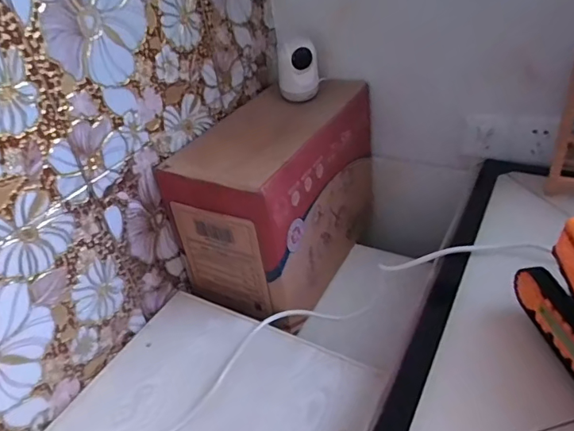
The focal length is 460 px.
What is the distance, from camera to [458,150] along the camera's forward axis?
84.5 centimetres

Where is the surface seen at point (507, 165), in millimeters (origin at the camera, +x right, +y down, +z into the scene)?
(381, -87, 798)

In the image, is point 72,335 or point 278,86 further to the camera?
point 278,86

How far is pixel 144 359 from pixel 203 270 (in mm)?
167

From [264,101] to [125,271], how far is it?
39.5cm

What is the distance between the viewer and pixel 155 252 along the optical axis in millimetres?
731

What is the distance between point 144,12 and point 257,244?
352 mm

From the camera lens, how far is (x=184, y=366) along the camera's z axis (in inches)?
26.16

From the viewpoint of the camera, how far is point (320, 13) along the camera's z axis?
103.5 centimetres

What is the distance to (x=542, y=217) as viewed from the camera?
0.701 meters

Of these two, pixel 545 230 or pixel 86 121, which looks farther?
pixel 545 230

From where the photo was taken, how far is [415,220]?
1046 mm

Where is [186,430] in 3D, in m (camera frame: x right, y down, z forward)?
(-0.124, 0.266, 0.576)

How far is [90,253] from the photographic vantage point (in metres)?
0.625

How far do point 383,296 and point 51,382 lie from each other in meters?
0.511

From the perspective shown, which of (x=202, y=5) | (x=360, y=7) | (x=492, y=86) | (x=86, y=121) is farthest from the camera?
(x=360, y=7)

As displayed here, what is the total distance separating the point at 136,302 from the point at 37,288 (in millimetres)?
172

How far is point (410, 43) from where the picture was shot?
91.9 cm

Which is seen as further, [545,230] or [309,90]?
[309,90]

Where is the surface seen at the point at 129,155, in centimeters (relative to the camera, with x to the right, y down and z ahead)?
(-22.2, -8.5, 65.0)

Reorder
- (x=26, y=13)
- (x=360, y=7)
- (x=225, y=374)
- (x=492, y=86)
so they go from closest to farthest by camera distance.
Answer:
(x=26, y=13), (x=225, y=374), (x=492, y=86), (x=360, y=7)

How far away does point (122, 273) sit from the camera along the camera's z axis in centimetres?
68.2

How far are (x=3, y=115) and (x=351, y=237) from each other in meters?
0.633
